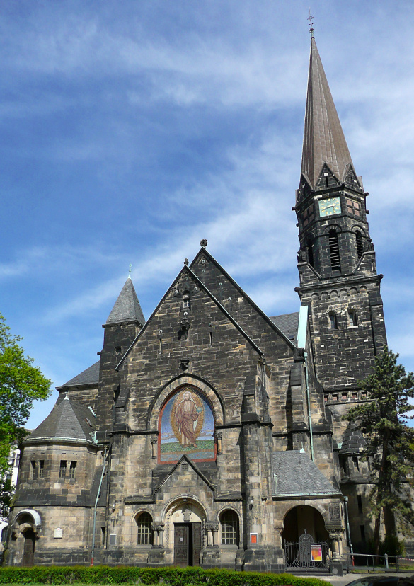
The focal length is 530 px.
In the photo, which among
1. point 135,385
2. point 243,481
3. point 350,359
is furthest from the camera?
point 350,359

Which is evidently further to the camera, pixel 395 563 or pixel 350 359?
pixel 350 359

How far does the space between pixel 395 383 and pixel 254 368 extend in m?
8.83

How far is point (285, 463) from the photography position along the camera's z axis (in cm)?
2580

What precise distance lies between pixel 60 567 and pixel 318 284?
79.7 feet

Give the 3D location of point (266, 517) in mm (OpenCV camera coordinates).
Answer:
(2718, 10275, 24125)

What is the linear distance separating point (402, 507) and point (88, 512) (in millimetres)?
16514

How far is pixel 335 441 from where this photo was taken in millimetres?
29656

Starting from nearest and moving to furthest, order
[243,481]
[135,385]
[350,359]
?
[243,481]
[135,385]
[350,359]

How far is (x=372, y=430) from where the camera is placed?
1171 inches

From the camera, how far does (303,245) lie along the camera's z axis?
41.0 metres

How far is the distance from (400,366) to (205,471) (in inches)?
505

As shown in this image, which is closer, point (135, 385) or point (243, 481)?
point (243, 481)

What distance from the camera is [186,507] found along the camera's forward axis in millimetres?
25922

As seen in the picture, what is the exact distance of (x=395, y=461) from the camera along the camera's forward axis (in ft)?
91.6

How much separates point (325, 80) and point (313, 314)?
949 inches

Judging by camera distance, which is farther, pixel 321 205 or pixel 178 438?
pixel 321 205

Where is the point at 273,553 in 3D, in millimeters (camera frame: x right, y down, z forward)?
(2971, 11647, 23562)

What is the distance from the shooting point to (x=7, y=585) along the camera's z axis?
2209 centimetres

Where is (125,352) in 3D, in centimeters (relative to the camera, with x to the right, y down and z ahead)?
(-524, 385, 3394)

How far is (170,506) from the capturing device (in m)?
26.0

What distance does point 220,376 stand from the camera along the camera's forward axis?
2772cm

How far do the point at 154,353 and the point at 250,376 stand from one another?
6.04 meters
